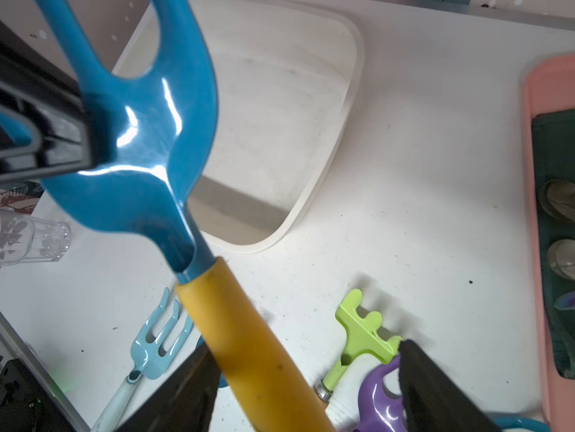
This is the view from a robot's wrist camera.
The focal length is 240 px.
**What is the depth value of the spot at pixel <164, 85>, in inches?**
2.8 in

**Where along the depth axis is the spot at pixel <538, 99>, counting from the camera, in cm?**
24.8 cm

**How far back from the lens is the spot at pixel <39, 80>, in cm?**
7.6 cm

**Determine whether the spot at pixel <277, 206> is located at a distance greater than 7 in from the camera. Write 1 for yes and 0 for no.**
1

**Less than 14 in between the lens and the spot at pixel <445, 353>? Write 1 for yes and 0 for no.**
1

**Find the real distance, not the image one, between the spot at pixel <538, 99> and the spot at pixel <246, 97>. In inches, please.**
14.7 in

